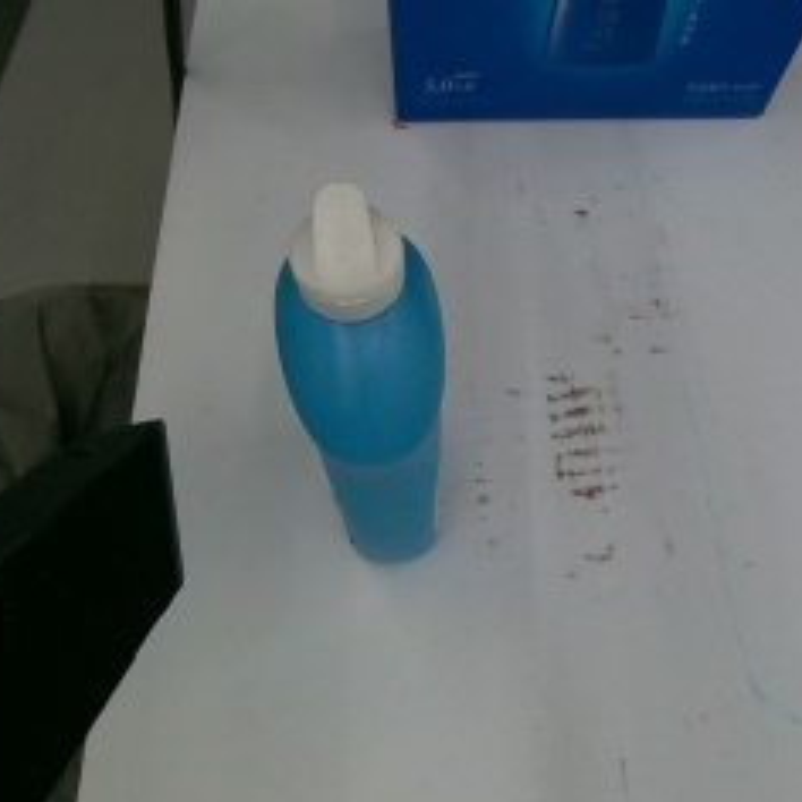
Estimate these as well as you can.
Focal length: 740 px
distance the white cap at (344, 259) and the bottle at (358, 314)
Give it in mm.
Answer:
17 millimetres
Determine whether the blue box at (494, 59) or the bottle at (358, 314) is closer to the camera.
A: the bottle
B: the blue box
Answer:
A
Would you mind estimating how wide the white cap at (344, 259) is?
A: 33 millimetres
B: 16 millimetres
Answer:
A
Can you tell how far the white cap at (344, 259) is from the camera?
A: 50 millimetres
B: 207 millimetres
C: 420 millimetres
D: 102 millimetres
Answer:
B
